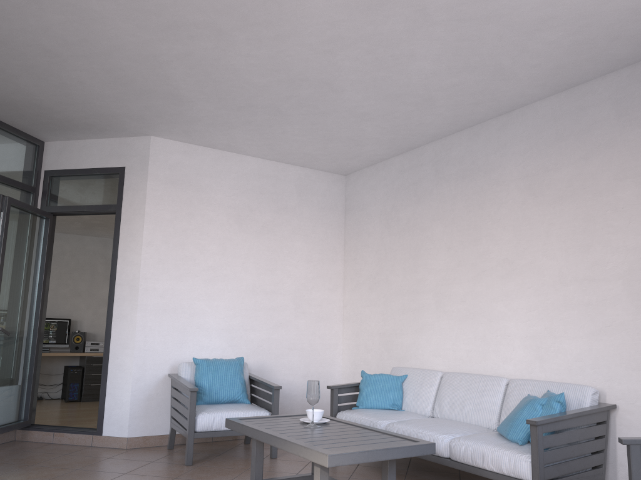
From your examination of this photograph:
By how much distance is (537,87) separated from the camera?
4.14 meters

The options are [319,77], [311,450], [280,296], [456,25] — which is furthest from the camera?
[280,296]

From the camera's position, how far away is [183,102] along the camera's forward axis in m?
4.57

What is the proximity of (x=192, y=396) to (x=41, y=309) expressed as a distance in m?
1.93

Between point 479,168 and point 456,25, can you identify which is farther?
point 479,168

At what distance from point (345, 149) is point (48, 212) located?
3010 millimetres

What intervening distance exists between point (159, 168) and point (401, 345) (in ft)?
9.56

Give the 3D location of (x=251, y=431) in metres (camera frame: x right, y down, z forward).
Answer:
(-0.42, 1.17, 3.39)

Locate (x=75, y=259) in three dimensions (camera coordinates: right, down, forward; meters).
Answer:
(-4.13, 0.33, 9.36)

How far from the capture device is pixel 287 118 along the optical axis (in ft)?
15.9

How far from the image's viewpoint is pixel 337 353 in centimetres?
619

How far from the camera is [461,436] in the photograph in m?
3.71

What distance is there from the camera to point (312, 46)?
362cm

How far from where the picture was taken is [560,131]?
417cm

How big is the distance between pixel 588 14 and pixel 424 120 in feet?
5.85

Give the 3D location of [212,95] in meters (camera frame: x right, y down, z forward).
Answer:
(-0.86, -1.15, 4.41)

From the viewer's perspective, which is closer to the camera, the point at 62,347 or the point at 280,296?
the point at 280,296

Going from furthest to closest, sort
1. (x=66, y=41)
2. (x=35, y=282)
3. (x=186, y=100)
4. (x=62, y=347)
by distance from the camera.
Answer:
1. (x=62, y=347)
2. (x=35, y=282)
3. (x=186, y=100)
4. (x=66, y=41)

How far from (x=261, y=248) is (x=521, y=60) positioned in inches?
125

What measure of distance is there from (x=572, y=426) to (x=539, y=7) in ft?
8.04

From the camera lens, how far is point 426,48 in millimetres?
3610

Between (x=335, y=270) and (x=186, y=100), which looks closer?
(x=186, y=100)

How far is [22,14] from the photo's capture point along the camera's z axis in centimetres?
333
